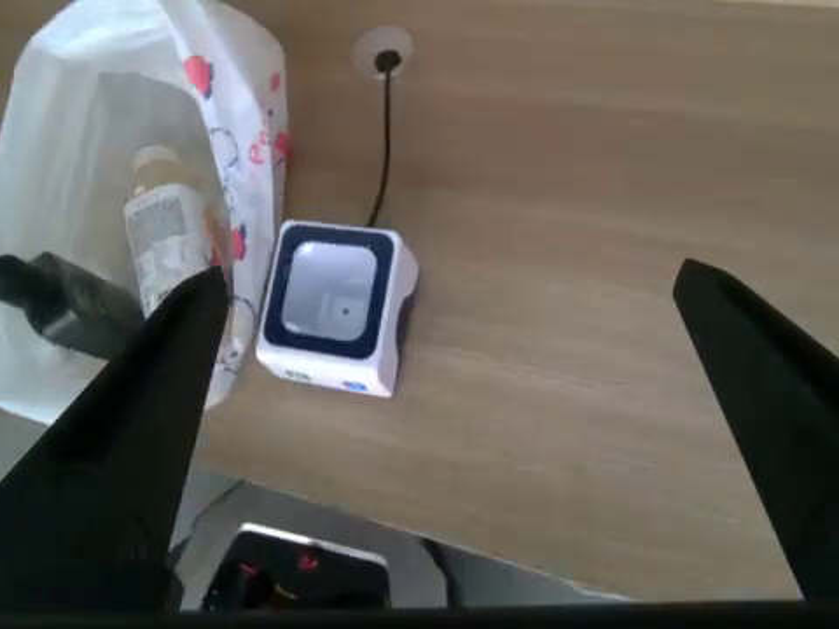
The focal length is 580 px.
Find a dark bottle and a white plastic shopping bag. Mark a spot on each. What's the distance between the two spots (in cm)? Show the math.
Dark bottle: pixel (84, 315), depth ≈ 40.1 cm
White plastic shopping bag: pixel (144, 72), depth ≈ 48.8 cm
Difference in the image plane ≈ 20.8 cm
Depth difference = 48.8 - 40.1 = 8.7 cm
Distance = √(difference in the image plane² + depth difference²) = √(20.8² + 8.7²) = 22.5 cm
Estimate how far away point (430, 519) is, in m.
0.395
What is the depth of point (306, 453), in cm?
42.7
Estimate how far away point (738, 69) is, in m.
0.459
